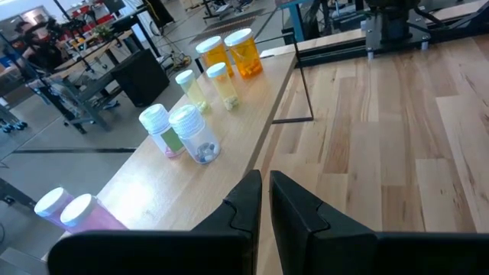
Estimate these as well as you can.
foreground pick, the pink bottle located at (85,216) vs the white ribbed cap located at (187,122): The pink bottle.
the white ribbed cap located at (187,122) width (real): 3 centimeters.
